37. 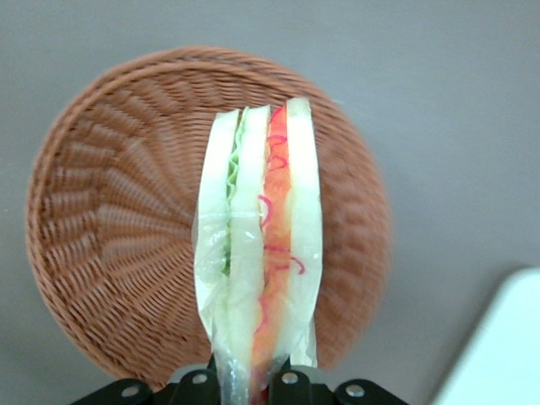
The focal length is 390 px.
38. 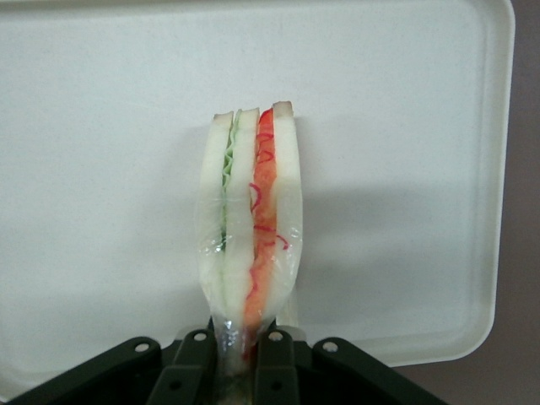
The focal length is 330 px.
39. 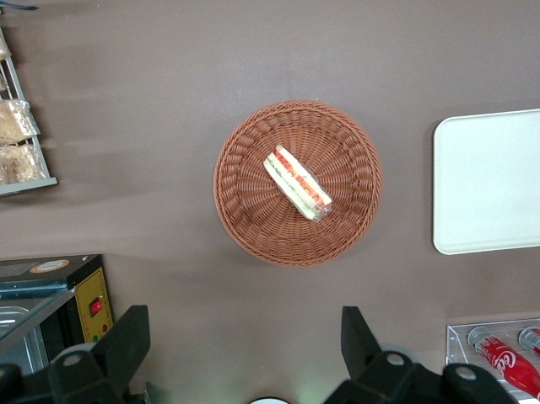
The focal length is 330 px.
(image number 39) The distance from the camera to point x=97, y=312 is 61.2 centimetres.
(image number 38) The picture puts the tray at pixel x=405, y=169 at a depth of 22.9 centimetres.
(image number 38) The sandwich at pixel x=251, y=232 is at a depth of 13.2 centimetres.
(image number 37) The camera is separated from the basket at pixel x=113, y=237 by 36.3 centimetres.
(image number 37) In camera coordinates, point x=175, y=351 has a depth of 35.8 centimetres.
